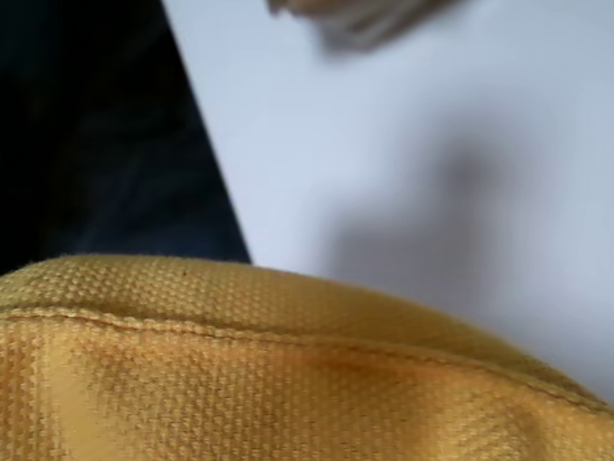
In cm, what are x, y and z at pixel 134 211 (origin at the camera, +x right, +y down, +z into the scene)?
(-12.6, -1.4, 33.3)

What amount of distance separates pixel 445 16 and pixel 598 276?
0.440 ft

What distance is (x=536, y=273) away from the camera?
0.219 m

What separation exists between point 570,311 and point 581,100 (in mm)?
97

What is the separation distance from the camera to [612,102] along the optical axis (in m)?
0.179

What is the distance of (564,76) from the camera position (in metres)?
0.184

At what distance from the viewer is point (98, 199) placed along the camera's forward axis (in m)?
0.340

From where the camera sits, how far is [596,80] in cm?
17.9

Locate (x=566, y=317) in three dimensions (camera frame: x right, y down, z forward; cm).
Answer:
(12.5, 4.2, 21.7)

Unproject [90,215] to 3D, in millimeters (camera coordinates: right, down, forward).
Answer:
(-161, -11, 343)

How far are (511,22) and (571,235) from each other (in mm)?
95

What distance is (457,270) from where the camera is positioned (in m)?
0.234

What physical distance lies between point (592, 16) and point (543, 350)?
151 millimetres

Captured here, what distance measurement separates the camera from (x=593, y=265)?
20.4 cm

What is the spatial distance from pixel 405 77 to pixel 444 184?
0.053 metres

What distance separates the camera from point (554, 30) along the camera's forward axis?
18.2 centimetres

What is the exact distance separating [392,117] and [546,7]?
0.074 metres

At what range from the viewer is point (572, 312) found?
21.5 centimetres
